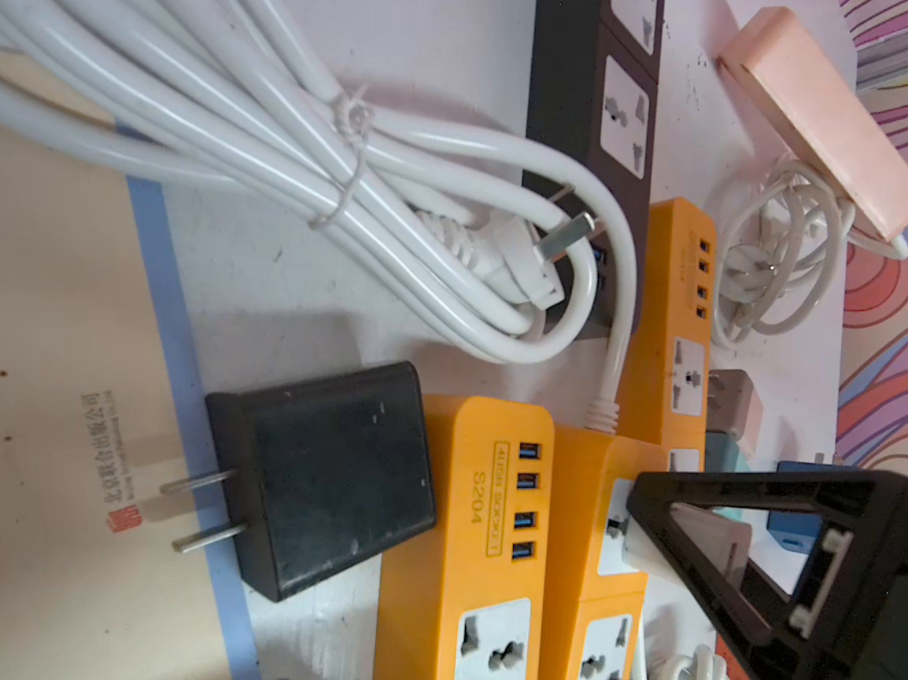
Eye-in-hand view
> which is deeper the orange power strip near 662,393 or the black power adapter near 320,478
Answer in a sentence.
My answer is the orange power strip.
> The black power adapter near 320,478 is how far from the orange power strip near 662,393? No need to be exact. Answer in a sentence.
It comes to 17 cm.
